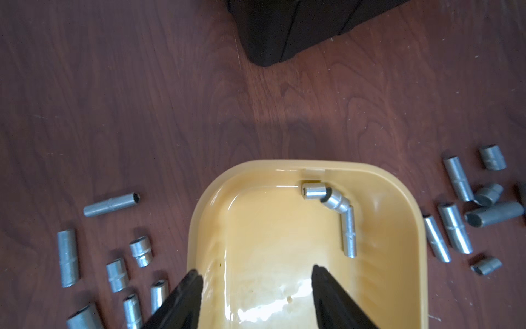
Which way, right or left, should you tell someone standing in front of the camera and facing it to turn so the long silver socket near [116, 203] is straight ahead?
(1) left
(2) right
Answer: 2
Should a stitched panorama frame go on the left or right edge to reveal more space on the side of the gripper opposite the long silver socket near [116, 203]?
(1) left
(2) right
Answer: 2
